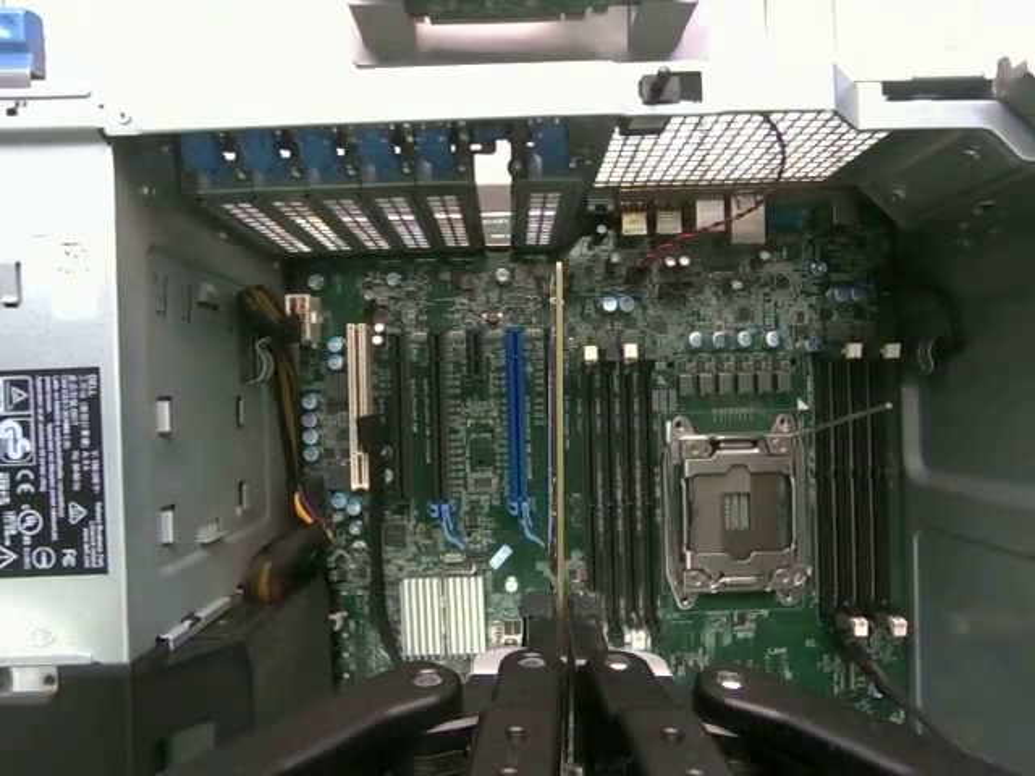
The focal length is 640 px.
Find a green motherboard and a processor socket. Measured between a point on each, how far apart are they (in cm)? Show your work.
Green motherboard: at (713, 348), depth: about 34.6 cm
Processor socket: at (735, 485), depth: about 34.3 cm
Offset across the image: about 7.5 cm
Depth offset = 34.6 - 34.3 = 0.3 cm
Distance = sqrt(offset across the image^2 + depth offset^2) = sqrt(7.5^2 + 0.3^2) = 7.5 cm
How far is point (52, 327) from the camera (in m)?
0.198
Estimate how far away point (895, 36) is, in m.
0.360
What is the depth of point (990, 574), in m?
0.288
